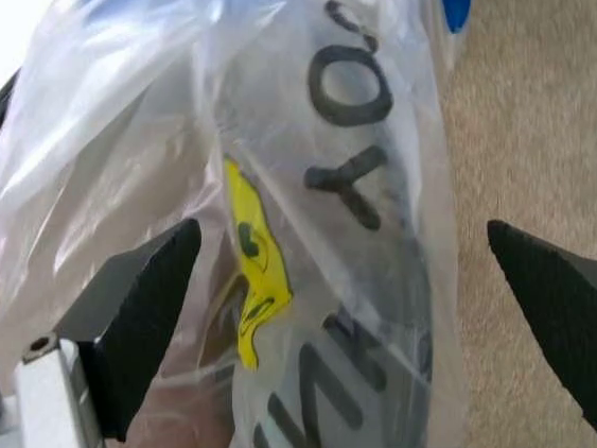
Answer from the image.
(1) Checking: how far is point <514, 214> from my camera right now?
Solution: 34.5 centimetres.
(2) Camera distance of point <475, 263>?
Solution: Depth: 34.4 centimetres.
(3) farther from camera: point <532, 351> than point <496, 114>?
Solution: no
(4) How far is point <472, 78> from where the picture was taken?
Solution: Depth: 38.3 centimetres.
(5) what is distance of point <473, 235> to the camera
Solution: That's 35.1 centimetres.
